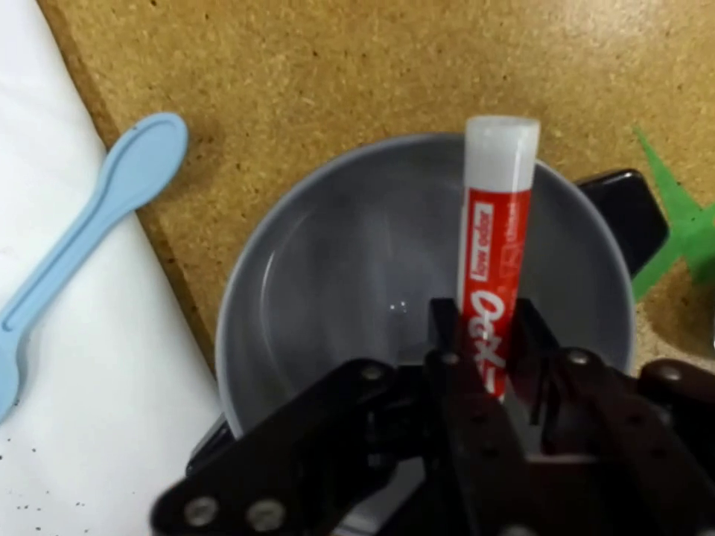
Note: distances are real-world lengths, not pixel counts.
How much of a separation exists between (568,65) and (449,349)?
134 millimetres

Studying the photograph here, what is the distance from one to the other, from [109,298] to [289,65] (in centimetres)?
10.3

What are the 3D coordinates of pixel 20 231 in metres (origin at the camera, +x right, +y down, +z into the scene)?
(-0.112, -0.012, 0.189)

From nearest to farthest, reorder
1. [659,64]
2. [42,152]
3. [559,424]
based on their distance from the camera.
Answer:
[559,424]
[42,152]
[659,64]

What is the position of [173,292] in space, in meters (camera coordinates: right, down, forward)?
(-0.068, 0.009, 0.207)

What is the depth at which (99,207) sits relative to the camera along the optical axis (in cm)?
18.5

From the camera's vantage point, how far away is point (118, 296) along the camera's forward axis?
0.196 meters

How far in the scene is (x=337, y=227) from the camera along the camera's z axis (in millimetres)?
189

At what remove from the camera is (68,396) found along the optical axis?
20.3 cm

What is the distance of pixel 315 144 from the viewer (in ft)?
0.658

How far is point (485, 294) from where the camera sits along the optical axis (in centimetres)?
14.7

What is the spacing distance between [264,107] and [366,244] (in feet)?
0.199

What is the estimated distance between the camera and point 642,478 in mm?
80

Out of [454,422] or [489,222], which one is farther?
[489,222]

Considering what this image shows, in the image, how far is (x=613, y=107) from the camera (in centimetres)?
21.0

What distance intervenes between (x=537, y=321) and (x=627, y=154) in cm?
10.8

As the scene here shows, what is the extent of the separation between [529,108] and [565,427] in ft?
0.429

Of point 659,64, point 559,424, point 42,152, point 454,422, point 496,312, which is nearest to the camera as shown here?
point 454,422

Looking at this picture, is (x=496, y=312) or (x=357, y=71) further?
(x=357, y=71)

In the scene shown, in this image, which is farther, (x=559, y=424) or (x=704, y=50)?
(x=704, y=50)

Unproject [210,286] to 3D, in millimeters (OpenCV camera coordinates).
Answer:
(-55, 7, 208)

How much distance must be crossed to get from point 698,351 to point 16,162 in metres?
0.280

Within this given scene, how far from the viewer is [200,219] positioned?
20.2 centimetres
